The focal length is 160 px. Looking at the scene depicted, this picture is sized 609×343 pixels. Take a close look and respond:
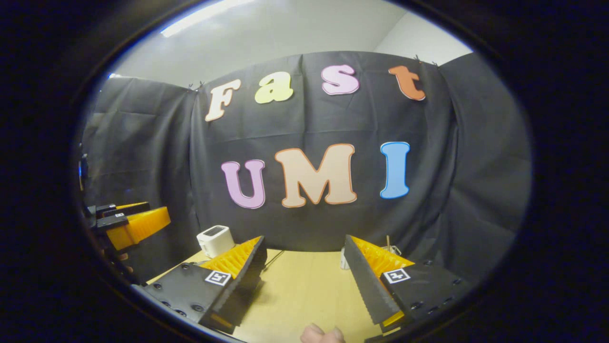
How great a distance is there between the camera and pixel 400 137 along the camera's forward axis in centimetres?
60.7

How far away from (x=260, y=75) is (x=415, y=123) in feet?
3.039

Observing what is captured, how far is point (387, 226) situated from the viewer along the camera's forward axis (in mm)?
670

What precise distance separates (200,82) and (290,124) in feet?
3.536

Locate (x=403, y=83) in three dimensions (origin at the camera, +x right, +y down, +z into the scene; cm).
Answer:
(54.2, -58.0, 56.0)

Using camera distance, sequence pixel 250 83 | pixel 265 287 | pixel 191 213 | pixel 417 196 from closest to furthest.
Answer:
pixel 265 287, pixel 417 196, pixel 250 83, pixel 191 213

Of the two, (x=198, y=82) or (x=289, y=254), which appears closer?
(x=289, y=254)

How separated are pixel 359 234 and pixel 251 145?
0.772 meters

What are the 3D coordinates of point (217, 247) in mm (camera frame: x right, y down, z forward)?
(-483, 450, 647)

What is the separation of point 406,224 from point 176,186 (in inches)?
55.46

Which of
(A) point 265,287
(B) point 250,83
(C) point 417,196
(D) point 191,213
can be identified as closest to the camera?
(A) point 265,287

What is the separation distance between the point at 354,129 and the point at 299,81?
424 mm

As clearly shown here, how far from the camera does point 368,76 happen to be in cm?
59.9

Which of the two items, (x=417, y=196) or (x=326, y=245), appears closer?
(x=417, y=196)

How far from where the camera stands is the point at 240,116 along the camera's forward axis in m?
0.752

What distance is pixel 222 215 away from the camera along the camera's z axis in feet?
2.748

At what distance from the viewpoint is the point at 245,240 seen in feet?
2.740

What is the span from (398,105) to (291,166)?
0.652 metres

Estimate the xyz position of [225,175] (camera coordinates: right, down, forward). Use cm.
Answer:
(-46.0, 0.0, 79.3)

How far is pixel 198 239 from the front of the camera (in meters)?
0.605

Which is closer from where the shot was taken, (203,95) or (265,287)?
(265,287)

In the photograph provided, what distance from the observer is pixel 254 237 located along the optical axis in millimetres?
818

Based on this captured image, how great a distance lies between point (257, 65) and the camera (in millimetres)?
717
